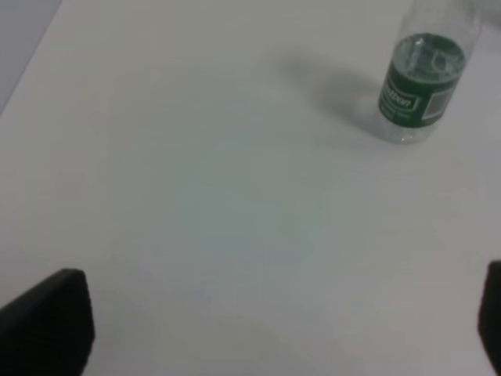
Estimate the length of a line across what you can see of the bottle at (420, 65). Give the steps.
Actual span ≈ 5.5 cm
Endpoints: (392, 57), (459, 78)
Span in the image = sqrt((459 - 392)^2 + (78 - 57)^2) = 70 px
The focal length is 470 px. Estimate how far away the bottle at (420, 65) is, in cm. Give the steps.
Depth = focal length * actual span / span in the image = 470 * 5.5 / 70 = 36.9 cm
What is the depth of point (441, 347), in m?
0.349
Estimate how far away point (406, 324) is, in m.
0.359
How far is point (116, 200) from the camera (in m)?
0.425
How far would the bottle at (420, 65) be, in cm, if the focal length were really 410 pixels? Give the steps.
Depth = focal length * actual span / span in the image = 410 * 5.5 / 70 = 32.2 cm
